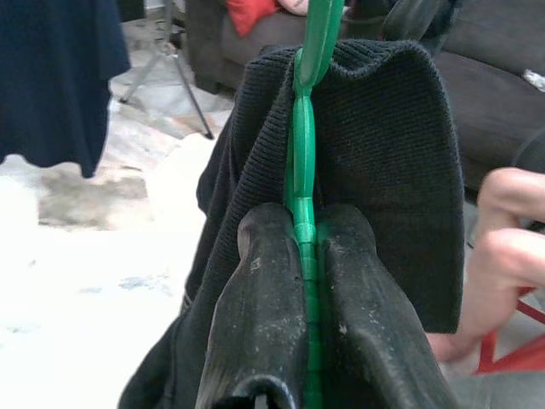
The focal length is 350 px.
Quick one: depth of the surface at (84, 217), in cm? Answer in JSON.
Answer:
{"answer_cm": 98.8}
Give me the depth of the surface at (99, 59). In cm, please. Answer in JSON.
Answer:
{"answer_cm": 77.0}
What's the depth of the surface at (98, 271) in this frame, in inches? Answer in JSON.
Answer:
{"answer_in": 34.6}
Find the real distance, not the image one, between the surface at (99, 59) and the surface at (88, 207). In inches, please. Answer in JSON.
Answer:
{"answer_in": 17.5}
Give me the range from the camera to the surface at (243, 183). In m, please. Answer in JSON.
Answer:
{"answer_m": 0.099}
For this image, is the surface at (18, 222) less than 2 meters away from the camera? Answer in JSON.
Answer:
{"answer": true}
